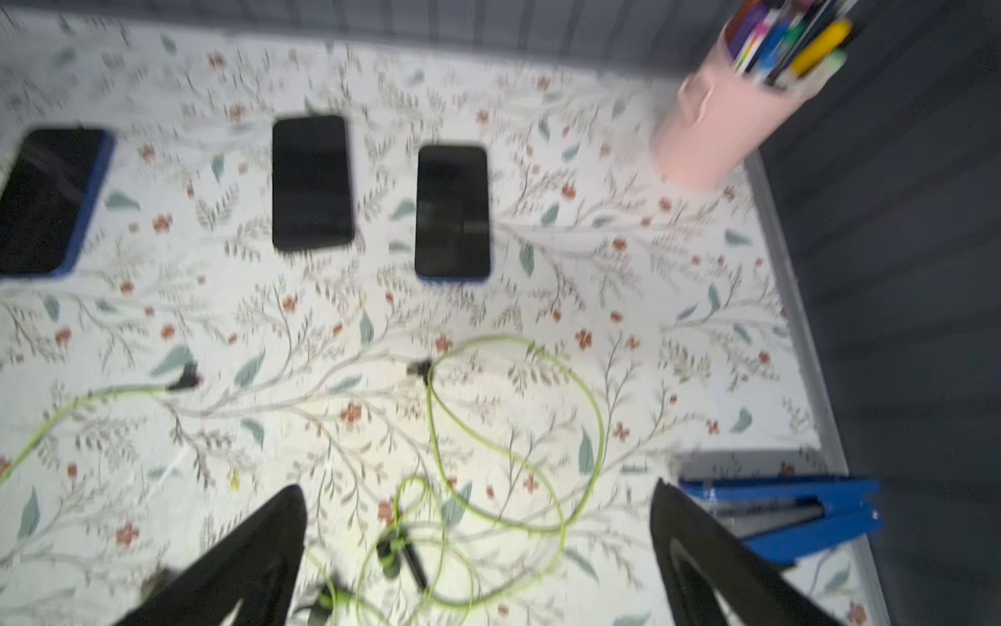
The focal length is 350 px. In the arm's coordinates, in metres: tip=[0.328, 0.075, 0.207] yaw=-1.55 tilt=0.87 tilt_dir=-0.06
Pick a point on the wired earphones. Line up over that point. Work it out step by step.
Wired earphones: at (398, 553)
Going straight down, the gripper lands at: (463, 482)
Offset right in the picture ≈ -0.045 m
Offset up in the picture ≈ -0.043 m
Picture right, in the arm's axes = (cos(yaw), sin(yaw)) = (cos(-1.55), sin(-1.55)) = (0.021, -1.000)
Picture up, in the arm's axes = (-sin(yaw), cos(yaw)) = (1.000, 0.021)
Move = offset right × picture right + offset up × picture up = -0.045 × (0.021, -1.000) + (-0.043) × (1.000, 0.021) = (-0.044, 0.044) m
Goal = tip + move = (0.328, 0.075) + (-0.044, 0.044) = (0.284, 0.119) m
Length of the move = √((-0.044)² + 0.044²) = 0.062 m
Already lined up (within 0.02 m)? 0.062 ≥ 0.02, so no
